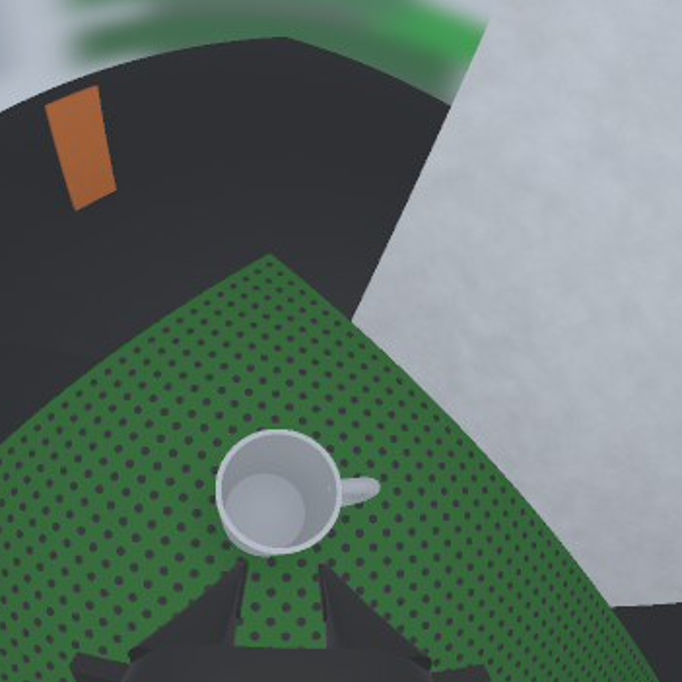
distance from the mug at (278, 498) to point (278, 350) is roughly 0.132 m
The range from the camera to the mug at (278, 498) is 0.263 m.
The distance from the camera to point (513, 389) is 0.695 m.
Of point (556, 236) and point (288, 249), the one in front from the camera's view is point (556, 236).
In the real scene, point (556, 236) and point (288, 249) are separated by 1.406 m, point to point.
